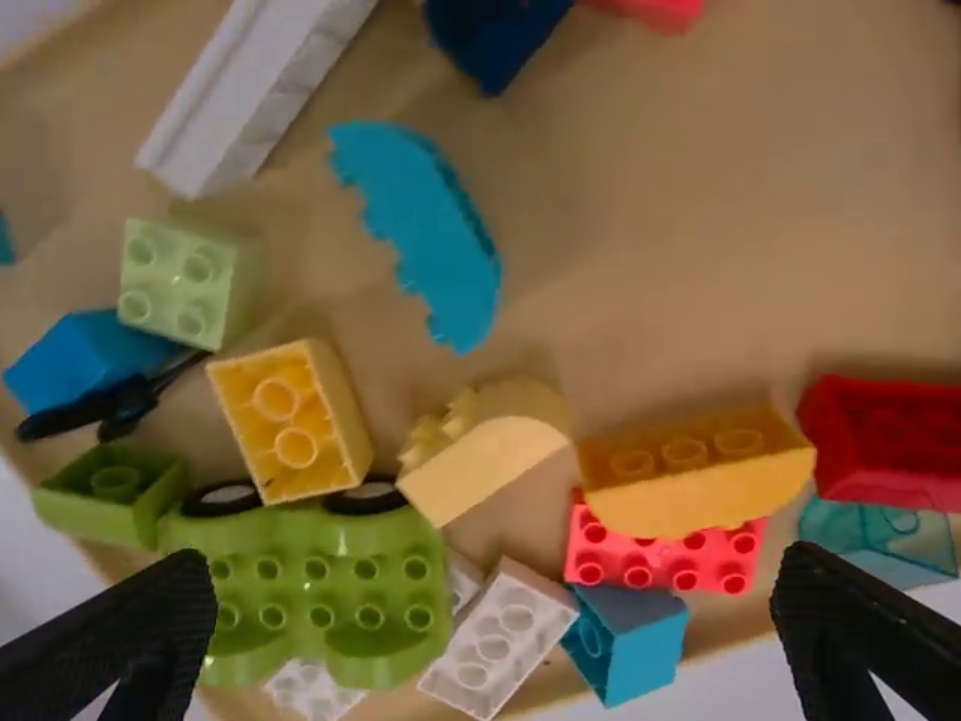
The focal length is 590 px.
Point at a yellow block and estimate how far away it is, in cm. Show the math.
Position in the image: (293, 421)
Edge pixels: (266, 349), (323, 493)
Size in pixels = √((323 − 266)² + (493 − 349)²) = 155 px
Real size ≈ 4.7 cm
Depth = focal length × real size / size in pixels = 590 × 4.7 / 155 = 17.9 cm
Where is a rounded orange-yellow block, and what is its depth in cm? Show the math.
Position in the image: (692, 470)
Edge pixels: (583, 496), (812, 450)
Size in pixels = √((812 − 583)² + (496 − 450)²) = 234 px
Real size ≈ 6.4 cm
Depth = focal length × real size / size in pixels = 590 × 6.4 / 234 = 16.1 cm
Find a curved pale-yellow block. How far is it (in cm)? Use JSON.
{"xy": [484, 446], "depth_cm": 16.3}
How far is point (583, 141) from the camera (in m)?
0.167
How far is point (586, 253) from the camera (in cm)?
17.7
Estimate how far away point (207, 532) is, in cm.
18.1
